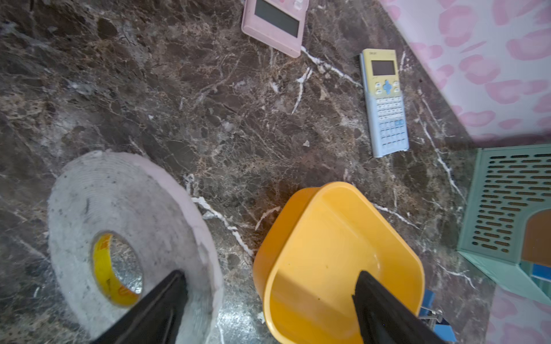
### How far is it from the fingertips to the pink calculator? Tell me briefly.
It measures 262 mm.

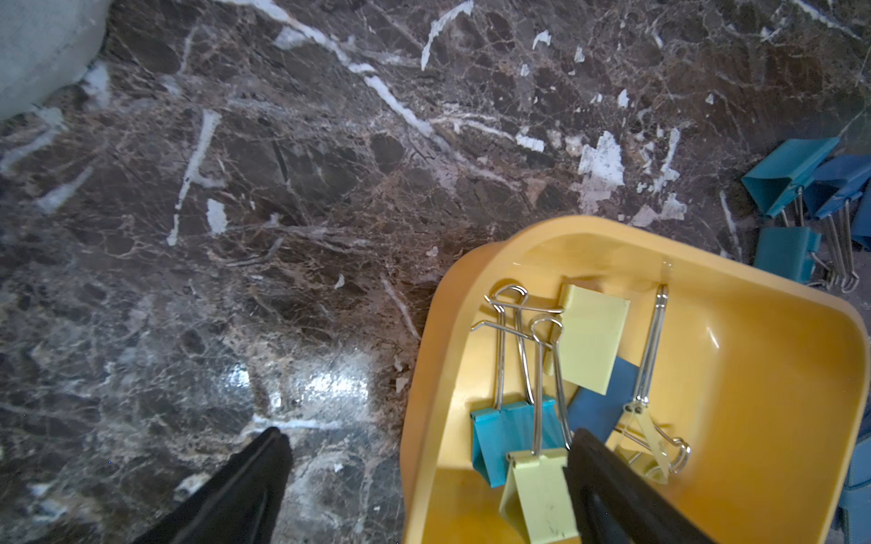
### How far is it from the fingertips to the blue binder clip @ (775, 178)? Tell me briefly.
It measures 289 mm.

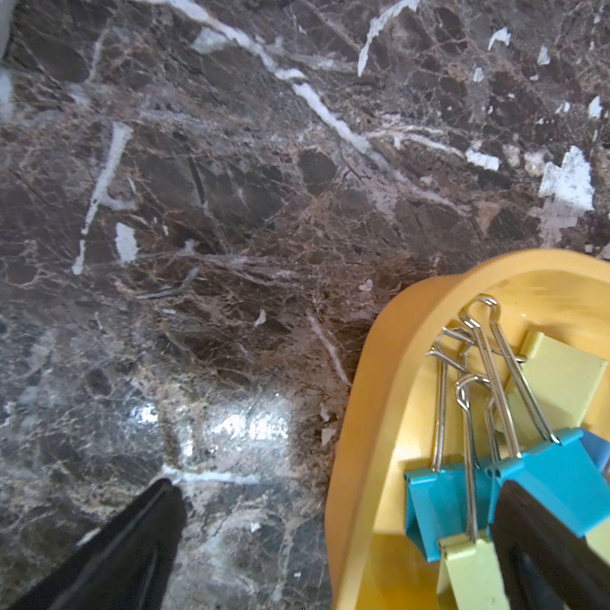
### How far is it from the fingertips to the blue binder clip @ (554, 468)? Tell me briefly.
It measures 99 mm.

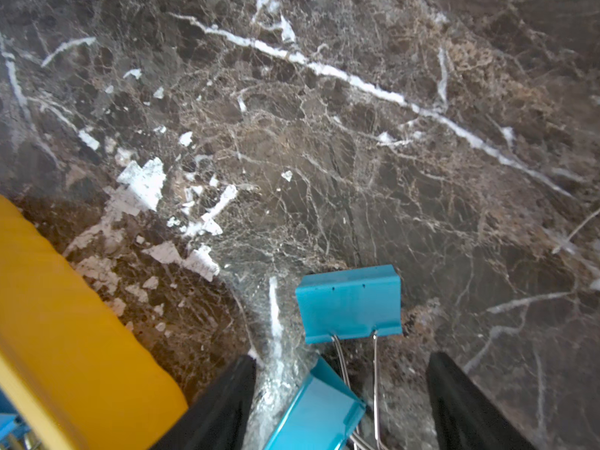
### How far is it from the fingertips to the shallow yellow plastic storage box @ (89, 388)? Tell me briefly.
It measures 98 mm.

